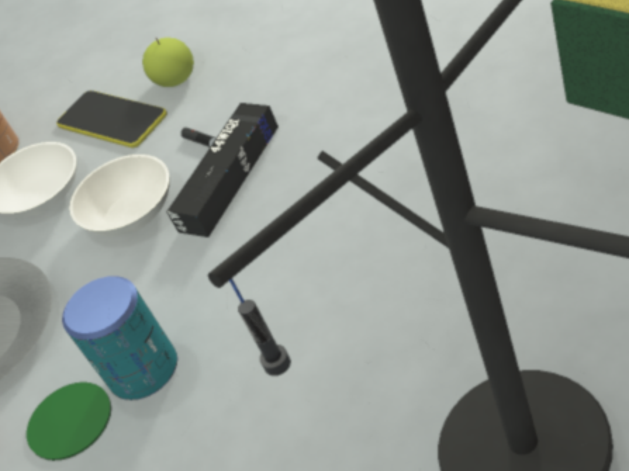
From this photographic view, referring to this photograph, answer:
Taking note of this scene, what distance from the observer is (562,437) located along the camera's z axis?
0.891 meters

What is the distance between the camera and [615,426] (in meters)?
0.898

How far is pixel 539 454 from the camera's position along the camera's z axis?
0.887 metres

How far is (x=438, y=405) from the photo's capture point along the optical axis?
0.966 metres

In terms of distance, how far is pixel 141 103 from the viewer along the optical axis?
1.393 metres

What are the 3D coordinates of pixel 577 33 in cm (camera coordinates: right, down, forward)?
(17.9, -13.8, 71.0)

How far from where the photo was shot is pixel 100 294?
40.46 inches

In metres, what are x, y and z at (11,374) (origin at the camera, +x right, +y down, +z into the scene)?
(-0.313, 0.144, 1.147)

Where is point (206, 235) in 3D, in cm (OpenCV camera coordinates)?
(-11.9, 0.0, 119.7)

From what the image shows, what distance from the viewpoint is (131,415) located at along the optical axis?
106.4 centimetres

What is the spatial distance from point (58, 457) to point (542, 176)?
0.560 meters

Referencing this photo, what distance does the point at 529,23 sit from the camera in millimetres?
1293

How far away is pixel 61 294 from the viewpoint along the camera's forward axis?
1207 millimetres
